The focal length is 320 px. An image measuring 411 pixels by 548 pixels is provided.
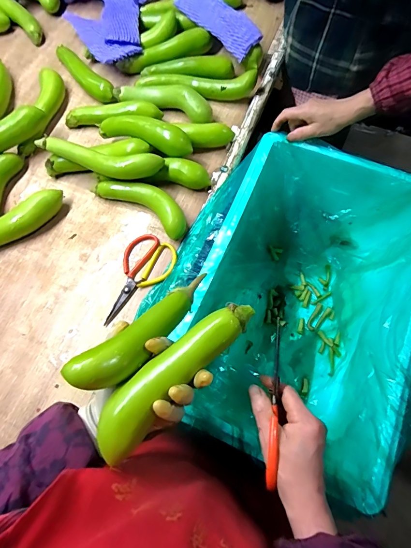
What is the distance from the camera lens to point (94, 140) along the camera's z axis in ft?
2.252

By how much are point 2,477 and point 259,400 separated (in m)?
0.279

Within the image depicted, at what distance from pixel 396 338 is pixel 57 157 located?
0.689 m

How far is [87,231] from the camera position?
2.015 ft

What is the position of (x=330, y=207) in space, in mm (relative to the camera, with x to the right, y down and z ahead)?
(264, -141, 674)

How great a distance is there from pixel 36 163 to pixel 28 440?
1.821 feet

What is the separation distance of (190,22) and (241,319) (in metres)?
0.748

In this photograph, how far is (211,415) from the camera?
452 millimetres

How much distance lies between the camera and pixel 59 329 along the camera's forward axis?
55.2cm

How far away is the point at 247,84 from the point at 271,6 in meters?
0.325

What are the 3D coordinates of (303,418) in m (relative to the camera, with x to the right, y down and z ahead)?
(0.103, 0.152, 0.334)

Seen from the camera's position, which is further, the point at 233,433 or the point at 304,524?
the point at 233,433

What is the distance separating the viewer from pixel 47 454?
330mm

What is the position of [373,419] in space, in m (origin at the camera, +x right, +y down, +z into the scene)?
(0.242, 0.210, 0.458)

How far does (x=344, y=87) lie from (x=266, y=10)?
0.327 m

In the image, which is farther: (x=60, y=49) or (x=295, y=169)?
(x=60, y=49)

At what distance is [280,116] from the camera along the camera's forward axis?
1.914 feet

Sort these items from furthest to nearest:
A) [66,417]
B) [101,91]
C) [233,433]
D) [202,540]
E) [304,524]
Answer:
[101,91]
[233,433]
[66,417]
[304,524]
[202,540]

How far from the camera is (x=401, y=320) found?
50.3 centimetres

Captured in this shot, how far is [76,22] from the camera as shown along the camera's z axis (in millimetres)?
775

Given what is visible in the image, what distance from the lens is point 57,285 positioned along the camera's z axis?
0.579 metres

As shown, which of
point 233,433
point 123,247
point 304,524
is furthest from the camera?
point 123,247

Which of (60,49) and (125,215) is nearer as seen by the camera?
(125,215)
